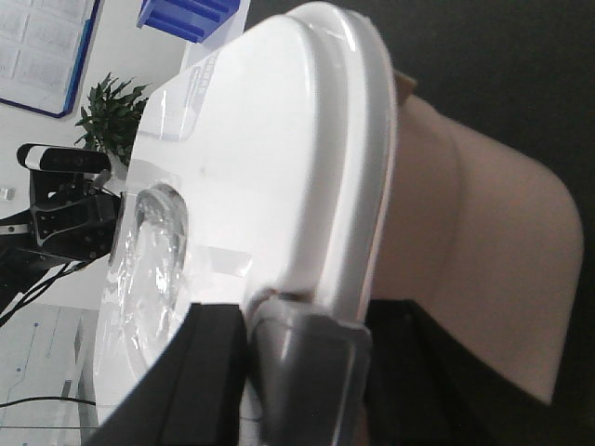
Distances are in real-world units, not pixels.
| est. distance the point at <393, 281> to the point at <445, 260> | 2 cm |
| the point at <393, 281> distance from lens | 13 cm |
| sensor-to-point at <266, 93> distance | 13 cm |
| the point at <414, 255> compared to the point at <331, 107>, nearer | the point at <331, 107> |
